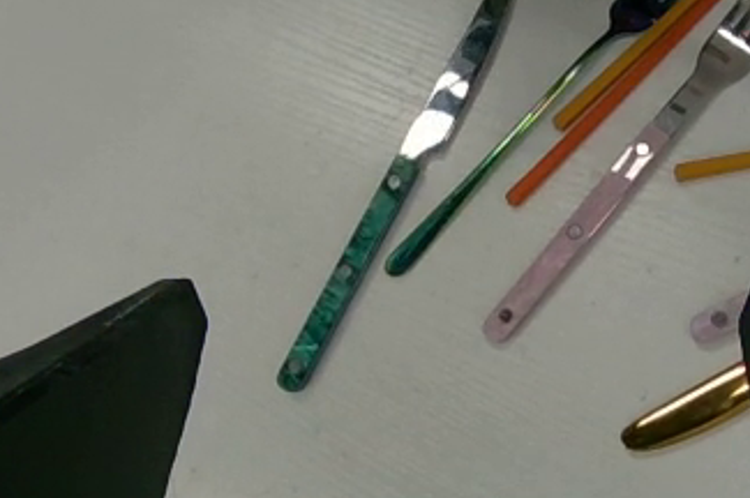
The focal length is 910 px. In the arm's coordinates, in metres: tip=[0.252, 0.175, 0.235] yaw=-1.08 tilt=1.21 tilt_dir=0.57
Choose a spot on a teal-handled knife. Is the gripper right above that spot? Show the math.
Teal-handled knife: pixel (455, 91)
Spot straight below the gripper: (596, 418)
Gap right in the picture ≈ -0.058 m
Gap up in the picture ≈ 0.148 m
Picture right, in the arm's axes = (cos(yaw), sin(yaw)) = (cos(-1.08), sin(-1.08)) = (0.471, -0.882)
Picture up, in the arm's axes = (-sin(yaw), cos(yaw)) = (0.882, 0.471)
Move = gap right * picture right + gap up * picture up = -0.058 * (0.471, -0.882) + 0.148 * (0.882, 0.471) = (0.103, 0.121) m
Goal = tip + move = (0.252, 0.175) + (0.103, 0.121) = (0.355, 0.296) m
Length of the move = sqrt(0.103^2 + 0.121^2) = 0.159 m
Lined up (within 0.02 m)? 0.159 >= 0.02, so no
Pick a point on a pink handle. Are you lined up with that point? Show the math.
Pink handle: pixel (615, 190)
Spot straight below the gripper: (596, 418)
Gap right in the picture ≈ 0.012 m
Gap up in the picture ≈ 0.093 m
Picture right, in the arm's axes = (cos(yaw), sin(yaw)) = (cos(-1.08), sin(-1.08)) = (0.471, -0.882)
Picture up, in the arm's axes = (-sin(yaw), cos(yaw)) = (0.882, 0.471)
Move = gap right * picture right + gap up * picture up = 0.012 * (0.471, -0.882) + 0.093 * (0.882, 0.471) = (0.088, 0.033) m
Goal = tip + move = (0.252, 0.175) + (0.088, 0.033) = (0.340, 0.208) m
Length of the move = sqrt(0.088^2 + 0.033^2) = 0.094 m
Lined up (within 0.02 m)? 0.094 >= 0.02, so no
